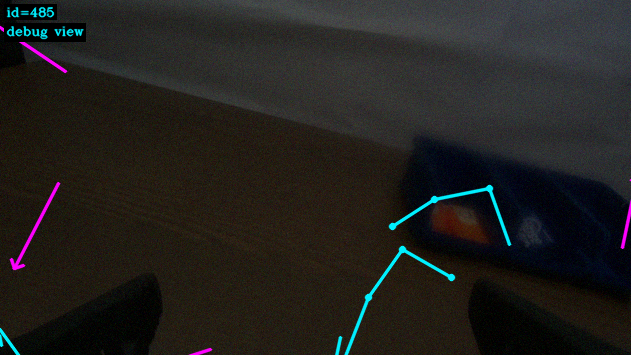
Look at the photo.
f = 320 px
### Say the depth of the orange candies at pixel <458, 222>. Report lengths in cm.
From the lens, the orange candies at pixel <458, 222> are about 38.5 cm away.

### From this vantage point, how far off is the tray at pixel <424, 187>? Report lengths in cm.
The distance from the camera to the tray at pixel <424, 187> comes out to 38.8 cm.

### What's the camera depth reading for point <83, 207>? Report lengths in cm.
Point <83, 207> sits 32.1 cm from the camera.

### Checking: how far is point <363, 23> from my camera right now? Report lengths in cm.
The depth of point <363, 23> is 49.9 cm.

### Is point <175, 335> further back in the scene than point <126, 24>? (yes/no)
no

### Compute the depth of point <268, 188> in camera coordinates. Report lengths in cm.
Looking through the camera, point <268, 188> is about 41.5 cm away.

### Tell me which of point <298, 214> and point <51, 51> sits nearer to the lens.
Between point <298, 214> and point <51, 51>, the one closer to the camera is point <298, 214>.

